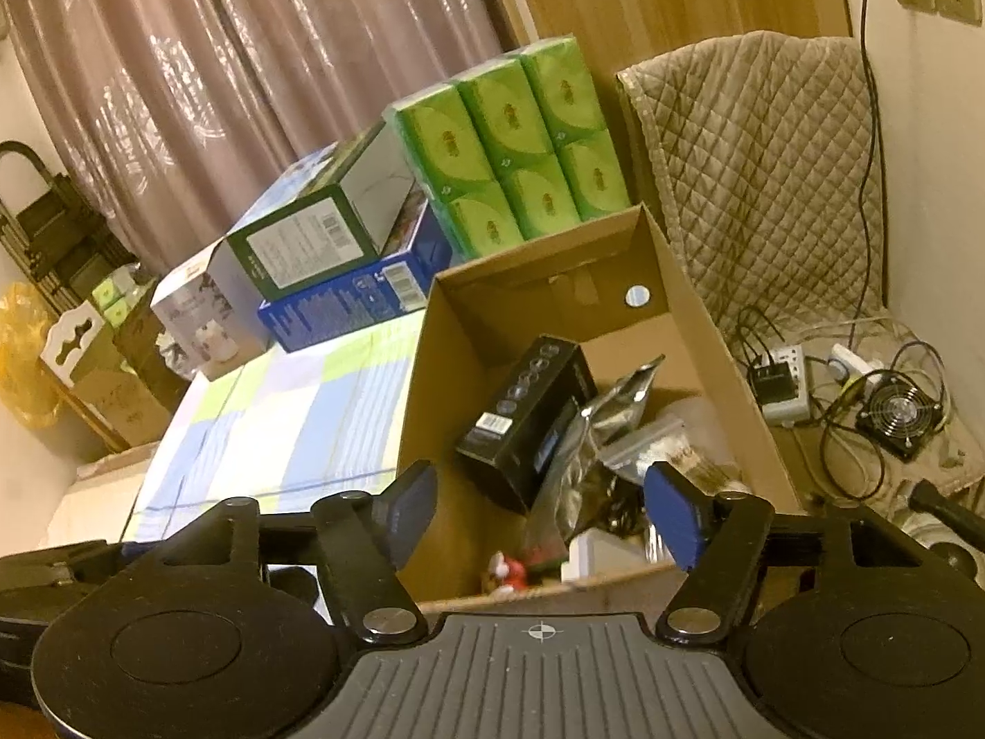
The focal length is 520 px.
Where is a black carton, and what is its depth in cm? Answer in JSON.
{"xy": [509, 444], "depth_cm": 36.6}
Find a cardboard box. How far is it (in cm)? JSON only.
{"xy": [325, 219], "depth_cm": 60.8}
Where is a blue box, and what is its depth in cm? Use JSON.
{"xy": [390, 289], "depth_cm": 67.9}
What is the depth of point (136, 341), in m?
1.136
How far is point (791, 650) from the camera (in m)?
0.048
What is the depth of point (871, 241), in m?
0.758
